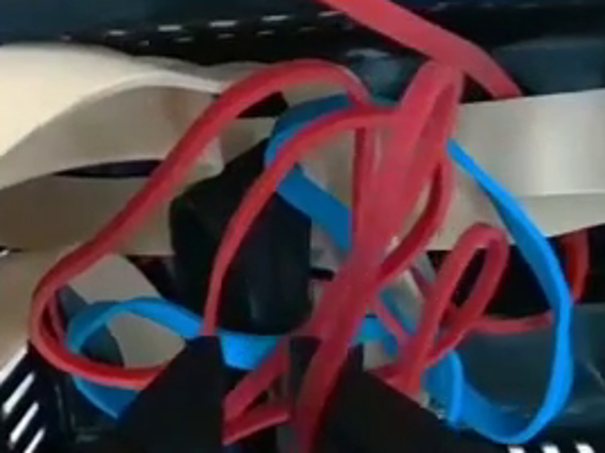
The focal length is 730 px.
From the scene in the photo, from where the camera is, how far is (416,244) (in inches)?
4.45

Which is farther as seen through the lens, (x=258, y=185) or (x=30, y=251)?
(x=30, y=251)

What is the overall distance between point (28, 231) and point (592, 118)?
0.091 metres

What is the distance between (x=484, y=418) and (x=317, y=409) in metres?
0.061

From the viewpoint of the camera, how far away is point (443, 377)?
0.134m

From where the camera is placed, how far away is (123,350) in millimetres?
130

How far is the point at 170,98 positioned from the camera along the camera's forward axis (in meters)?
0.093

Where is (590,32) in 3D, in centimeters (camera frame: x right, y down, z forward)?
(5.0, -3.4, 13.8)

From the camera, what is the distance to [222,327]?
116 millimetres

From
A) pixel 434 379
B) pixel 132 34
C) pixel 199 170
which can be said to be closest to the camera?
pixel 132 34

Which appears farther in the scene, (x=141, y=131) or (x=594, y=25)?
(x=594, y=25)

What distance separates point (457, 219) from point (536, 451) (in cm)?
6.7

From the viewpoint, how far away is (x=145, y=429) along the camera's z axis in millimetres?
72

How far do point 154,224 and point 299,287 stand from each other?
29mm

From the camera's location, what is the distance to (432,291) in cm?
11.1

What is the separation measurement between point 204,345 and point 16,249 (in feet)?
0.148

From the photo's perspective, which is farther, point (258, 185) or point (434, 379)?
point (434, 379)

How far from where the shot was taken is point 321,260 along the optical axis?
0.408 ft

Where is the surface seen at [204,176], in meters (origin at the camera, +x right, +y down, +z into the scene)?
(-0.016, -0.008, 0.113)

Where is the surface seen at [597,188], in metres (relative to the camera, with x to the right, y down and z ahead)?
(0.042, -0.005, 0.114)

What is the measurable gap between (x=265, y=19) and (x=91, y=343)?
0.072 metres

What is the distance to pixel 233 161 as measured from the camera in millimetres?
112

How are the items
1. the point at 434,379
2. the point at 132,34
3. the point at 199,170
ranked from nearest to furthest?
1. the point at 132,34
2. the point at 199,170
3. the point at 434,379
